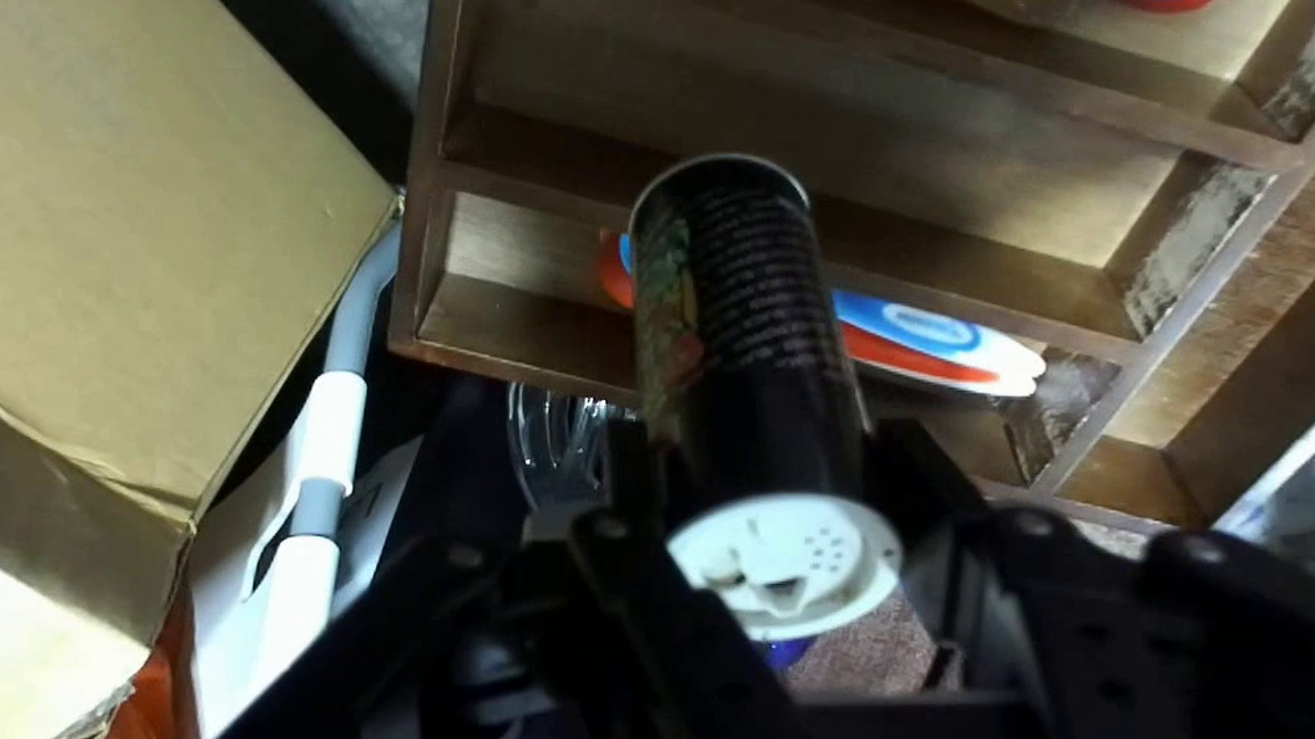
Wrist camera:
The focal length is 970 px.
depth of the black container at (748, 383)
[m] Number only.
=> 0.162
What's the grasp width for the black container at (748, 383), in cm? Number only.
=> 3.7
